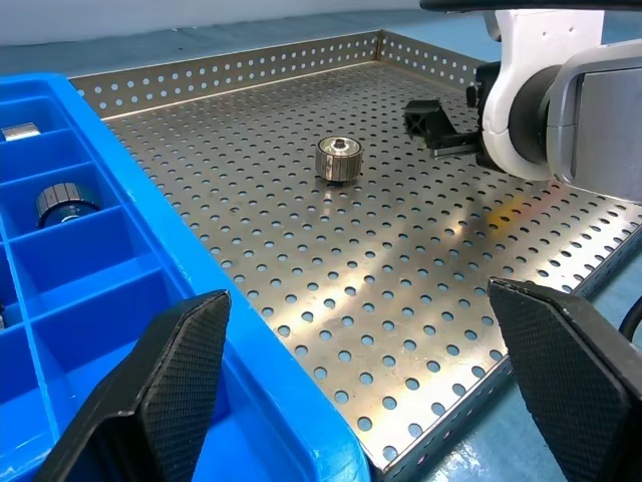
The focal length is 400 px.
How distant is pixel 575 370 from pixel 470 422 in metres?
0.114

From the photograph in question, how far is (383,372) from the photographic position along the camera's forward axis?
0.185 meters

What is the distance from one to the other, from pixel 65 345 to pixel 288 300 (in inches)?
4.10

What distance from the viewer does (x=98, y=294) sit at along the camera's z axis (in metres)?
0.155

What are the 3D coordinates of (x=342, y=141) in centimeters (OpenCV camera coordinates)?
(1.5, -7.9, 30.2)

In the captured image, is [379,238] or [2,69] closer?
[379,238]

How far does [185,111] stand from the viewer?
38.9 centimetres

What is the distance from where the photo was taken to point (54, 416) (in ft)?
0.380

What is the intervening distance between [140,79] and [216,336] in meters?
0.365

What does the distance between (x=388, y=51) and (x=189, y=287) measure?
0.492m

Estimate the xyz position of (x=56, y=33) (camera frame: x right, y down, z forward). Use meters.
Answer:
(-0.362, -0.288, 0.530)

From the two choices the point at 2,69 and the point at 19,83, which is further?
the point at 2,69

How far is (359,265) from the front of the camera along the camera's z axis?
23.8 centimetres

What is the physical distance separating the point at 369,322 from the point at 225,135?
23.4 cm

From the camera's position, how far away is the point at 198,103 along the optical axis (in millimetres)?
405

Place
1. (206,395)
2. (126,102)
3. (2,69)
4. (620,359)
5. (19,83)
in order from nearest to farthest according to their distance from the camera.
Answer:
(620,359)
(206,395)
(19,83)
(126,102)
(2,69)

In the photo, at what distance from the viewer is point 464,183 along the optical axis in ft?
1.040

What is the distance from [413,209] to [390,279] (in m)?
0.078

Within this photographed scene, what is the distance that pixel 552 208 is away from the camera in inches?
11.87

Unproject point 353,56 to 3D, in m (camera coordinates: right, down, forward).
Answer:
(0.041, -0.248, 0.519)

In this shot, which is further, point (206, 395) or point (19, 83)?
point (19, 83)

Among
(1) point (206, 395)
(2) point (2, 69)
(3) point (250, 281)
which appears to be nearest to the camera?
(1) point (206, 395)

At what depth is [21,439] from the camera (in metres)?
0.145
